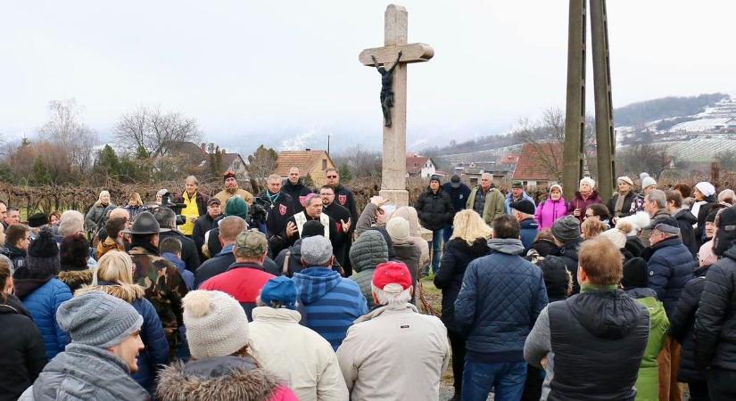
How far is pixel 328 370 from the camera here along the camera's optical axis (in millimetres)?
2922

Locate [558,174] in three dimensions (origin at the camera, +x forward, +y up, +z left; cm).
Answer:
(4403, 183, -1329)

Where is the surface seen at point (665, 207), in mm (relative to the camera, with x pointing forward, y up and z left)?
(7059, -75, -3326)

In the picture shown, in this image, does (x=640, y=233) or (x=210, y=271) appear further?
(x=640, y=233)

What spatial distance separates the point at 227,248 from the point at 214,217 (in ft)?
9.37

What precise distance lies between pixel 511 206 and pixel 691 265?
2.07m

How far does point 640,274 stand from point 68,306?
3516 mm

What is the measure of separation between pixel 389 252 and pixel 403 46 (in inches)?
208

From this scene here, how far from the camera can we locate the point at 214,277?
3.89 m

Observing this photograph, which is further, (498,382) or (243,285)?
(498,382)

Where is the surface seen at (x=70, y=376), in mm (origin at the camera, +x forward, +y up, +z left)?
(2178, -607, 1023)

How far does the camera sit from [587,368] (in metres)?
3.19

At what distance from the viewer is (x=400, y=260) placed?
527cm

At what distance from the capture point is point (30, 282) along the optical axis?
3.84m

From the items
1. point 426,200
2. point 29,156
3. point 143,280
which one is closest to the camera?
point 143,280

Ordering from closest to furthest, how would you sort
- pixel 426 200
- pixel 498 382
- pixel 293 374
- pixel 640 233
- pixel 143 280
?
pixel 293 374, pixel 143 280, pixel 498 382, pixel 640 233, pixel 426 200

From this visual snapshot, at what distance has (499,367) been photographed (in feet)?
14.5

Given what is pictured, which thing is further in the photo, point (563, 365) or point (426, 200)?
point (426, 200)

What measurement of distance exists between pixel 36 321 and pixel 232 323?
80.1 inches

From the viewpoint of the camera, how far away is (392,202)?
10.0 m

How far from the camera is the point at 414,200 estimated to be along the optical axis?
64.7 feet

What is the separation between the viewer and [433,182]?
11117mm

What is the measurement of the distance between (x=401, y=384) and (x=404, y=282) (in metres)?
0.52
